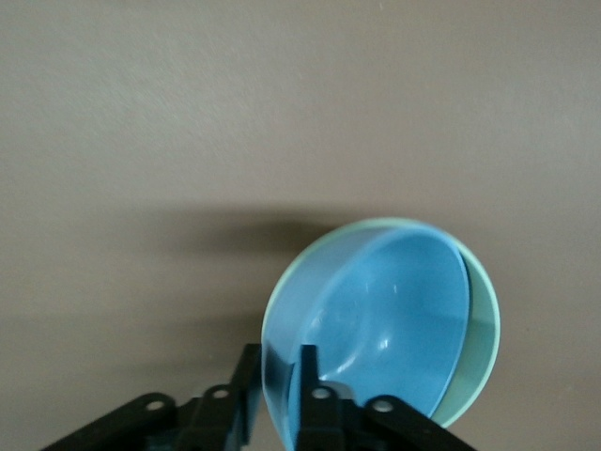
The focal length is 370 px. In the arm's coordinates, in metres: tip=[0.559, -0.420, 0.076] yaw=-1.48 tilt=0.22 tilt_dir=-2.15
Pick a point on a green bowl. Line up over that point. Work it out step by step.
Green bowl: pixel (482, 330)
Where the gripper would land: (280, 367)
Offset right in the image ≈ 0.122 m
Offset up in the image ≈ -0.011 m, ignoring height (the point only appears above the landing spot because of the viewpoint)
Image right, in the arm's axes = (cos(yaw), sin(yaw)) = (cos(-1.48), sin(-1.48)) = (0.091, -0.996)
Image up, in the arm's axes = (-sin(yaw), cos(yaw)) = (0.996, 0.091)
Move = offset right × image right + offset up × image up = 0.122 × (0.091, -0.996) + (-0.011) × (0.996, 0.091) = (0.000, -0.123) m
Goal = tip + move = (0.559, -0.420) + (0.000, -0.123) = (0.559, -0.543) m
Length of the move = √(0.000² + (-0.123)²) = 0.123 m
Lined up before moving (within 0.02 m)? 0.123 ≥ 0.02, so no
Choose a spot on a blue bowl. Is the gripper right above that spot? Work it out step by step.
Blue bowl: pixel (394, 330)
Where the gripper would land: (280, 367)
Offset right in the image ≈ 0.072 m
Offset up in the image ≈ -0.011 m, ignoring height (the point only appears above the landing spot because of the viewpoint)
Image right, in the arm's axes = (cos(yaw), sin(yaw)) = (cos(-1.48), sin(-1.48)) = (0.091, -0.996)
Image up, in the arm's axes = (-sin(yaw), cos(yaw)) = (0.996, 0.091)
Move = offset right × image right + offset up × image up = 0.072 × (0.091, -0.996) + (-0.011) × (0.996, 0.091) = (-0.004, -0.073) m
Goal = tip + move = (0.559, -0.420) + (-0.004, -0.073) = (0.555, -0.493) m
Length of the move = √((-0.004)² + (-0.073)²) = 0.073 m
Lined up (within 0.02 m)? 0.073 ≥ 0.02, so no
